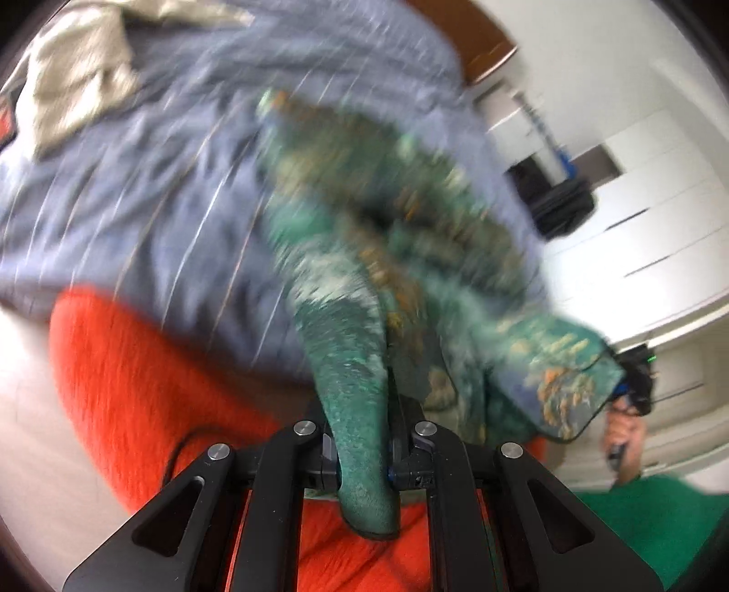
camera depth of the surface at (354,465) ... 3 in
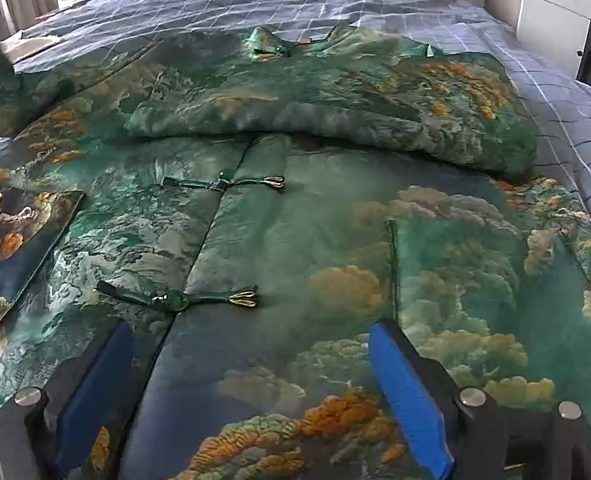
camera depth of the surface at (252,180) ... 9 in
